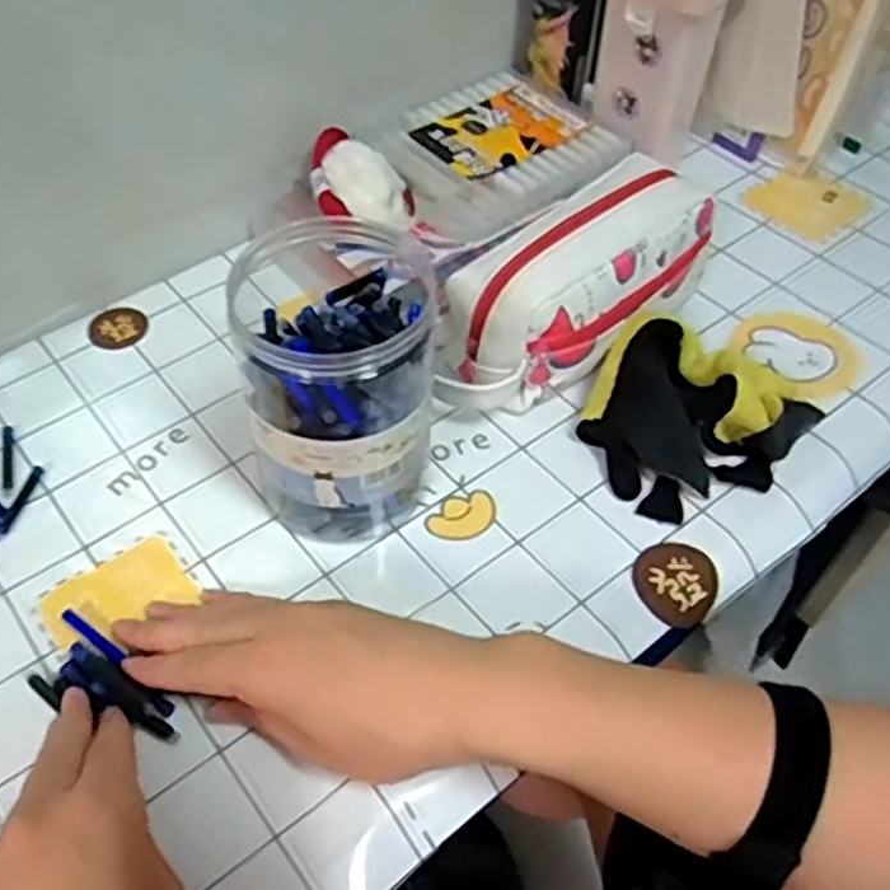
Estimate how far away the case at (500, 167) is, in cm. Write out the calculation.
Opposite edges: (423, 226), (605, 128)
Physical size ≈ 15.6 cm
Apparent size = √((605 − 423)² + (226 − 128)²) = 207 px
Focal length ≈ 880 px
Distance = focal length × physical size / apparent size = 880 × 15.6 / 207 = 66.3 cm
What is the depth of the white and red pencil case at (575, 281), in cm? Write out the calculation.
Opposite edges: (435, 389), (715, 202)
Physical size ≈ 21.2 cm
Apparent size = √((715 − 435)² + (389 − 202)²) = 337 px
Distance = focal length × physical size / apparent size = 880 × 21.2 / 337 = 55.4 cm
